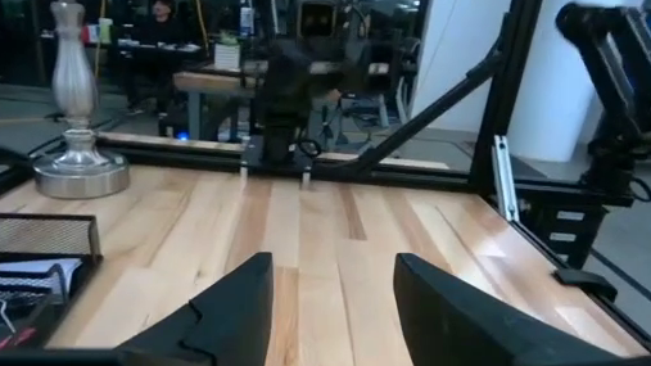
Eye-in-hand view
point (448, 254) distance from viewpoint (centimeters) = 52.3
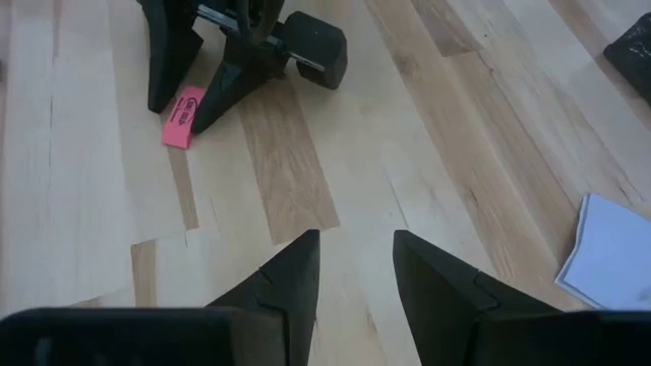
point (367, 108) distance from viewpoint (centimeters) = 25.9
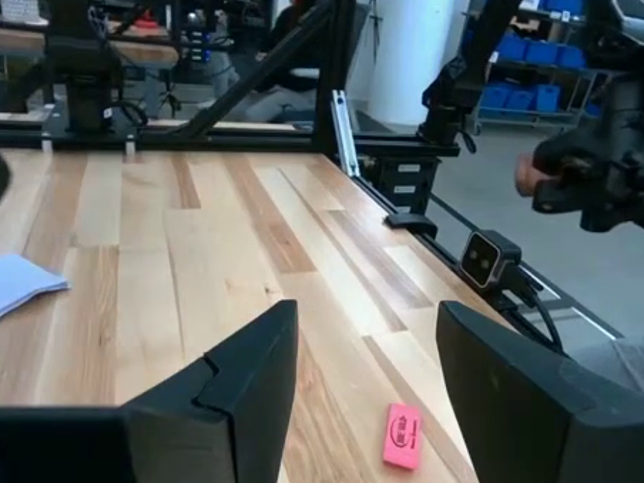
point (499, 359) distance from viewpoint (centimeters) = 7.5
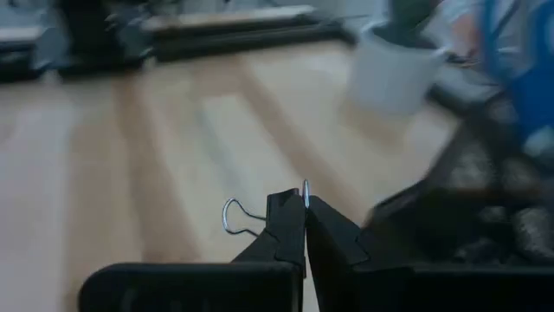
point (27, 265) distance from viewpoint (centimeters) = 17.7
